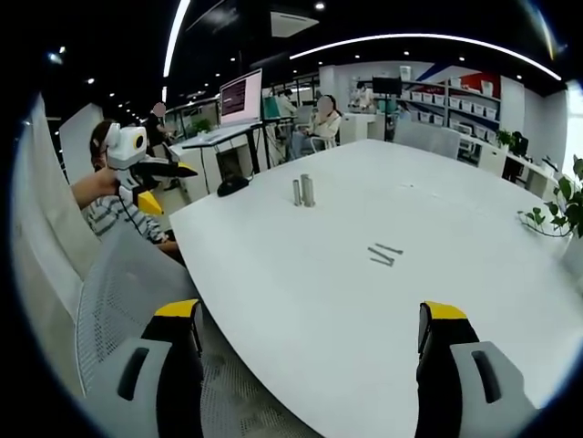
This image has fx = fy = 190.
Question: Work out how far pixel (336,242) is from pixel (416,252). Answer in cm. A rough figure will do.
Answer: Just about 15 cm.

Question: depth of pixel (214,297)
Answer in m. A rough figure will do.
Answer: Approximately 0.26 m.

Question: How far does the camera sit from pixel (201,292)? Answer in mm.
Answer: Around 266 mm.

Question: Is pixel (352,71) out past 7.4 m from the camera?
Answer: no

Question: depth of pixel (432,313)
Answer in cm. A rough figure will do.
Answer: Somewhere near 7 cm.

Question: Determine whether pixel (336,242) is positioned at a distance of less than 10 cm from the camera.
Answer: no

